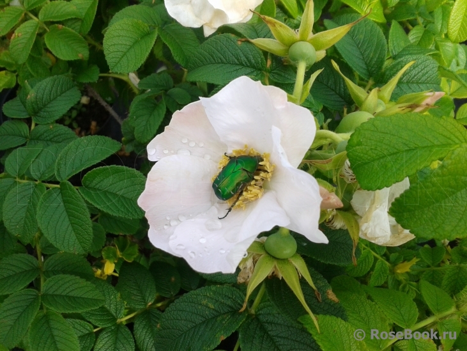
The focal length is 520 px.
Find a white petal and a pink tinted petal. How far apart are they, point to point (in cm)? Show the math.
White petal: pixel (225, 234), depth ≈ 16.3 cm
Pink tinted petal: pixel (296, 194), depth ≈ 15.2 cm
Gap in the image plane ≈ 2.5 cm
Depth gap = 16.3 - 15.2 = 1.1 cm
Distance = √(gap in the image plane² + depth gap²) = √(2.5² + 1.1²) = 2.7 cm
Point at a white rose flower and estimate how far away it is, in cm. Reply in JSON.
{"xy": [203, 161], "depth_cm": 17.8}
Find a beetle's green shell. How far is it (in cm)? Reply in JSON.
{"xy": [235, 176], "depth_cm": 16.9}
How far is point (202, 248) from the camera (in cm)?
15.7
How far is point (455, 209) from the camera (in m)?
0.145
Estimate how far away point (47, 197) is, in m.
0.208
